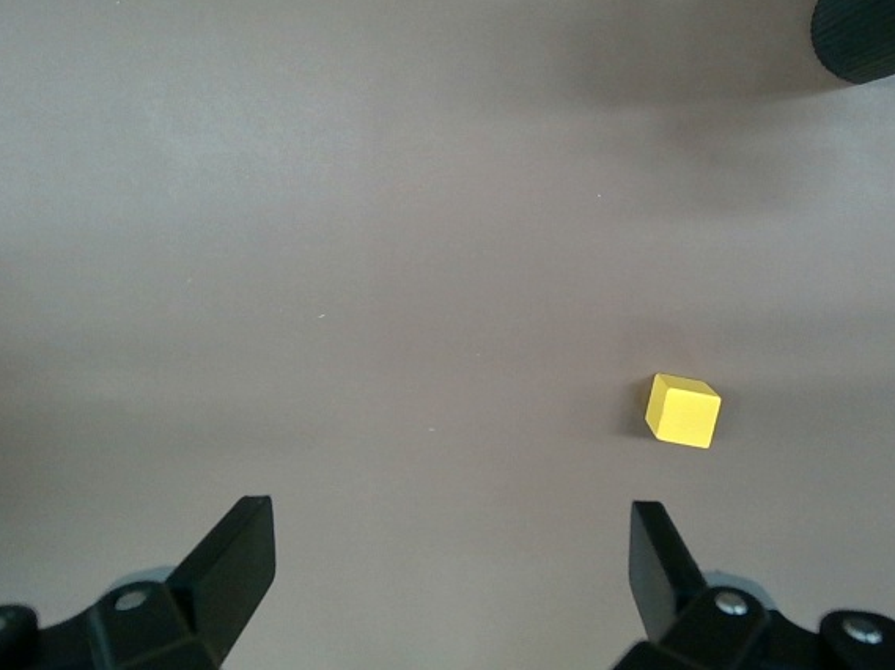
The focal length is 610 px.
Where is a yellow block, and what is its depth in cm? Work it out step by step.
Pixel: (680, 417)
Opposite edges: (648, 404), (715, 417)
Apparent size = sqrt((715 - 648)^2 + (417 - 404)^2) = 68 px
Physical size: about 6.1 cm
Distance from the camera = focal length * physical size / apparent size = 610 * 6.1 / 68 = 54.7 cm
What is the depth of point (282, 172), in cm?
55.8
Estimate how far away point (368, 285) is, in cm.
57.3
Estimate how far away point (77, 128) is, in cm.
55.7
